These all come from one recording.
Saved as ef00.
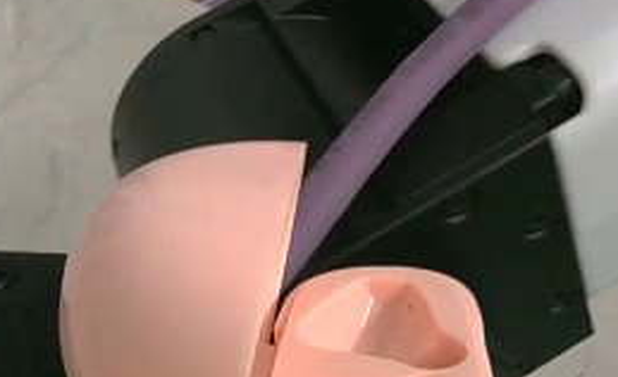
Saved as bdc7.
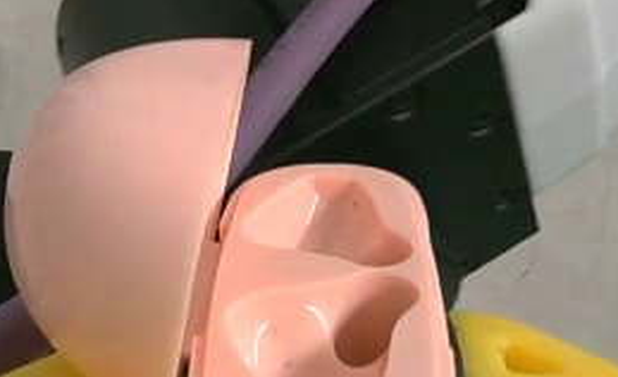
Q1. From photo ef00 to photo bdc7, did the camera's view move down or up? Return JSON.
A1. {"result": "down"}

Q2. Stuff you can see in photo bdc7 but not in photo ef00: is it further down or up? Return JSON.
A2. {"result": "down"}

